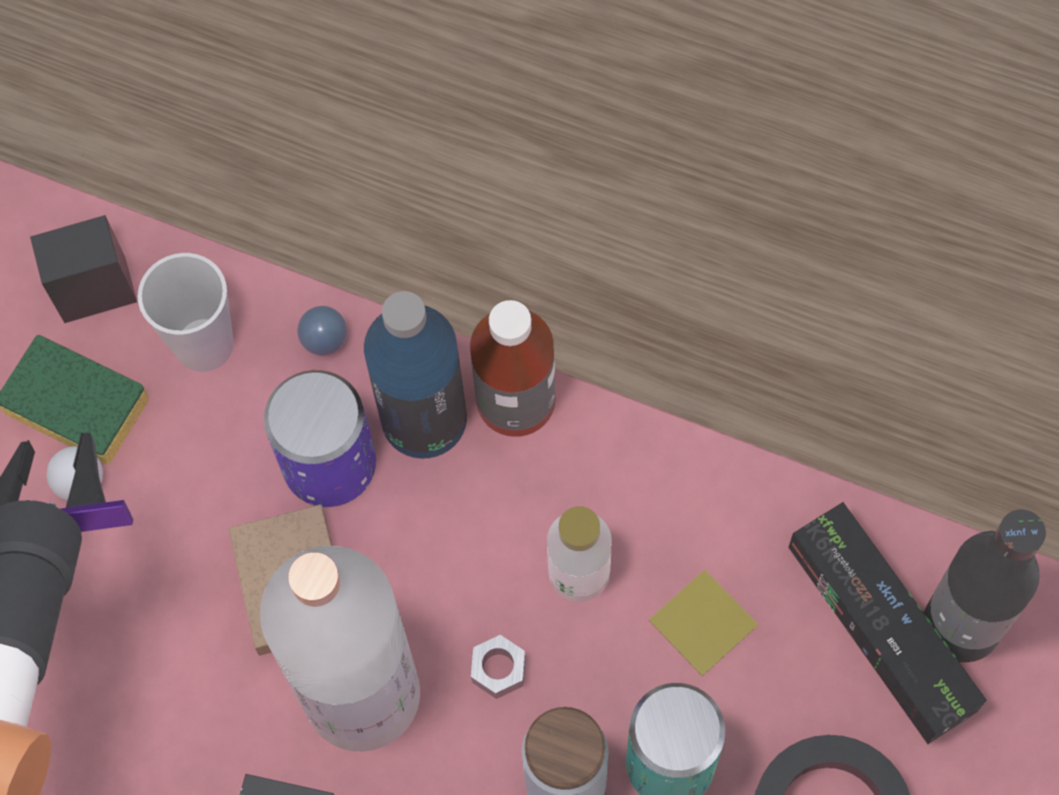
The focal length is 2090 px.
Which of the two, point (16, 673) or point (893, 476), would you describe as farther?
point (893, 476)

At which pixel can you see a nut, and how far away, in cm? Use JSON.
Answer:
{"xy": [491, 650], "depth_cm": 156.6}

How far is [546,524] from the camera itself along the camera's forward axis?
63.71 inches

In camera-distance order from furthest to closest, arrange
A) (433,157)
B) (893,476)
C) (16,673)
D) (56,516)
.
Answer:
1. (433,157)
2. (893,476)
3. (56,516)
4. (16,673)

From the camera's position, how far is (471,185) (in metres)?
2.669

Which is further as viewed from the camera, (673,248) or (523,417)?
(673,248)

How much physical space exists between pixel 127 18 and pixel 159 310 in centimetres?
124.5

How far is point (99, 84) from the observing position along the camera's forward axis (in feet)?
8.970

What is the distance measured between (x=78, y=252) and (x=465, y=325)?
1.012 m

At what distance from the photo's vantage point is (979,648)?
1.533 m

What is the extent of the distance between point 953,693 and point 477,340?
17.05 inches

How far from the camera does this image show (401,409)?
154.3cm

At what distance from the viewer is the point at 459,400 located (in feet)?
5.190

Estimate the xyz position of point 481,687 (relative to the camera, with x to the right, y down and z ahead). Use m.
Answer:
(-0.036, 0.217, 1.567)

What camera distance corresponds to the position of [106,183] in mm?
2681

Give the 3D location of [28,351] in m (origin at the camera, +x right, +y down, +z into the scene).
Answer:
(-0.395, -0.037, 1.650)

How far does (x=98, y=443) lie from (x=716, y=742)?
538 mm

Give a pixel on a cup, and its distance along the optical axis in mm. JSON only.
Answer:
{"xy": [188, 306], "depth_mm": 1661}

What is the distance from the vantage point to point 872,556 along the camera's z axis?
1.563 m
